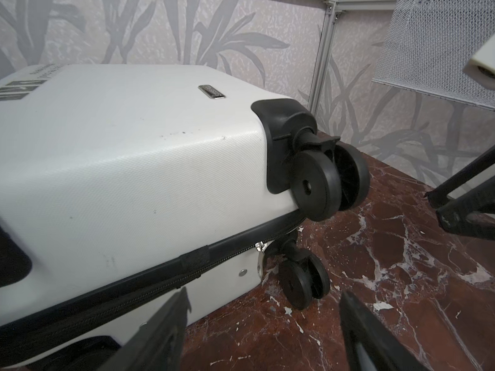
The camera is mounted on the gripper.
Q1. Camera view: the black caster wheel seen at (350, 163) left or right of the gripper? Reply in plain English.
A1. I'm going with right.

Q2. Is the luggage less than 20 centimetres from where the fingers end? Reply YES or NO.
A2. YES.

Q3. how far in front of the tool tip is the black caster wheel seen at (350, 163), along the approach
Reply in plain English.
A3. Roughly 9.4 centimetres ahead of the tips.

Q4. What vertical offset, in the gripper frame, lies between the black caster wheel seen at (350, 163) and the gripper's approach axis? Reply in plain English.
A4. Roughly 2.8 centimetres up.

